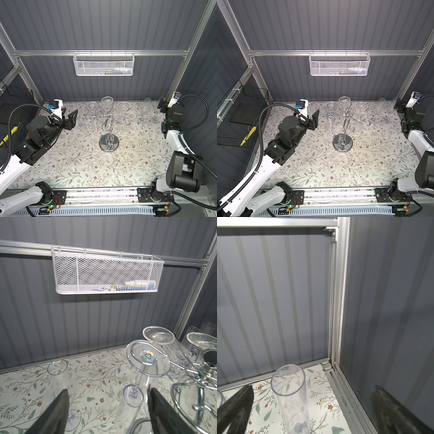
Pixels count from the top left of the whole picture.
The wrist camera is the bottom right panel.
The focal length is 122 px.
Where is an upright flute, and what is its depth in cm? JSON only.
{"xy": [290, 395], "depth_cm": 15.4}
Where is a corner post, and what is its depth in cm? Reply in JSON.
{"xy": [337, 301], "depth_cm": 40.8}
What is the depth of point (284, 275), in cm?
35.1
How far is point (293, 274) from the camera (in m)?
0.36
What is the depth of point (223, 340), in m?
0.39
